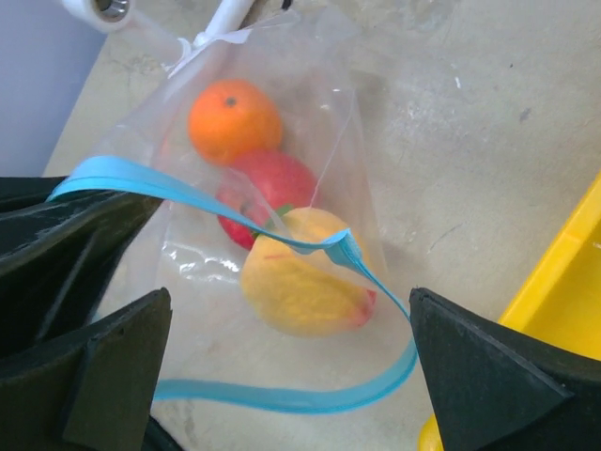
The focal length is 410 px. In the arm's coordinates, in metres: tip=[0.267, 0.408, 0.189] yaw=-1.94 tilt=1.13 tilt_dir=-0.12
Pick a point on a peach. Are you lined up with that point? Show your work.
Peach: at (302, 282)
Where the gripper would land, going straight down: (369, 315)
Offset right in the picture ~ -0.025 m
Offset up in the picture ~ 0.016 m
Picture right, in the arm's axes = (cos(yaw), sin(yaw)) = (cos(-1.94), sin(-1.94)) = (-0.361, -0.933)
Picture up, in the arm's axes = (-sin(yaw), cos(yaw)) = (0.933, -0.361)
Move = offset right * picture right + offset up * picture up = -0.025 * (-0.361, -0.933) + 0.016 * (0.933, -0.361) = (0.024, 0.018) m
Goal = tip + move = (0.267, 0.408) + (0.024, 0.018) = (0.291, 0.426) m
Length of the move = sqrt(0.024**2 + 0.018**2) = 0.030 m
Lined up (within 0.02 m)? 0.030 >= 0.02, so no
